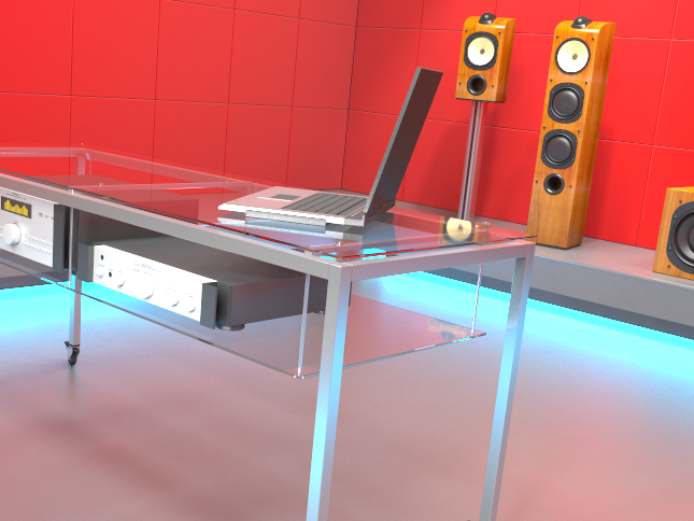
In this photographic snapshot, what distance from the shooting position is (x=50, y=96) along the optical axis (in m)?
4.47

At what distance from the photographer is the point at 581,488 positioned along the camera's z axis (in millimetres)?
2397

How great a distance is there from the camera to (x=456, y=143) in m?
5.52

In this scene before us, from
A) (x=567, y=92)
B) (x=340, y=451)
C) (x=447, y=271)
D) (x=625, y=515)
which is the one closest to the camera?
(x=625, y=515)

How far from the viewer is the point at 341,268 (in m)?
1.42

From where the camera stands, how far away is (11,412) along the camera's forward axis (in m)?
2.51

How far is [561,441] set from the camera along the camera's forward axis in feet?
8.89

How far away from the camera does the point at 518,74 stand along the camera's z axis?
522cm

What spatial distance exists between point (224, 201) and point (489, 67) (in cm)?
309

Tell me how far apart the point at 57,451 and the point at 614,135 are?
11.4 feet

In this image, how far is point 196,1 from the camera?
16.4 feet

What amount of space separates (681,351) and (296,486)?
7.18 feet

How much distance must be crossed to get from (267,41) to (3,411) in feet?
11.1

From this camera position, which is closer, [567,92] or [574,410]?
[574,410]

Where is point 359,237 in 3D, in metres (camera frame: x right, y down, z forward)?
(0.02, -0.04, 1.61)

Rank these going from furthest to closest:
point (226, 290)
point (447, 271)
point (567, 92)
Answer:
point (447, 271) > point (567, 92) > point (226, 290)

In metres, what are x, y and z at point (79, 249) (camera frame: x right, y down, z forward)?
(-0.55, -0.02, 1.94)

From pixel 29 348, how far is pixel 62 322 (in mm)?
343

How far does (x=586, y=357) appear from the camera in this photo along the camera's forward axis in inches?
143

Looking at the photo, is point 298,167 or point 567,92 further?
point 298,167

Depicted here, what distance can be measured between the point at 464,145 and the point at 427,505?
3.53 meters

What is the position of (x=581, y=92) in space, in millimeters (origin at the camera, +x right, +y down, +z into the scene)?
(1054, -755, 4395)

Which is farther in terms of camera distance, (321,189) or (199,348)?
(321,189)
